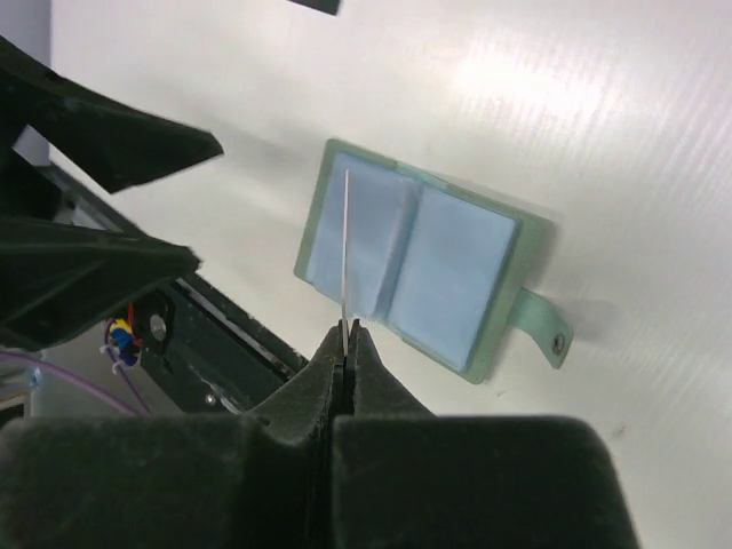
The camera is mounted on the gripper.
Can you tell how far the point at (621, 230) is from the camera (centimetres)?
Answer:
21.1 cm
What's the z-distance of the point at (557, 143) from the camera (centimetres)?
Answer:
22.2 cm
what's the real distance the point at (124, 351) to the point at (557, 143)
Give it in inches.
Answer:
20.7 in
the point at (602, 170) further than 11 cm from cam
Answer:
yes
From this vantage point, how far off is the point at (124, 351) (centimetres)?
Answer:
53.9 cm
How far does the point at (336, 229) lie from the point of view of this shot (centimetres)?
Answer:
30.5 cm
